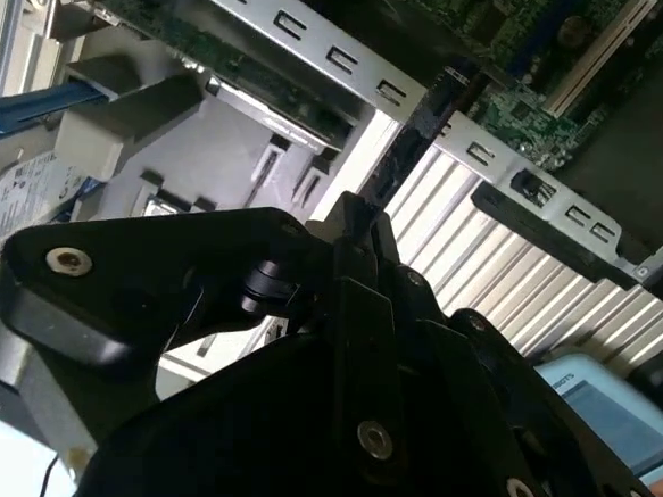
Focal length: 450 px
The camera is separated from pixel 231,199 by 37.3cm.
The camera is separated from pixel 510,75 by 30.7cm.
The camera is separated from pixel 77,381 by 6.7cm.
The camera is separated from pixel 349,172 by 36.3cm.
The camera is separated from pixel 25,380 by 7.1cm.
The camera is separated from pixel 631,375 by 45.9cm.
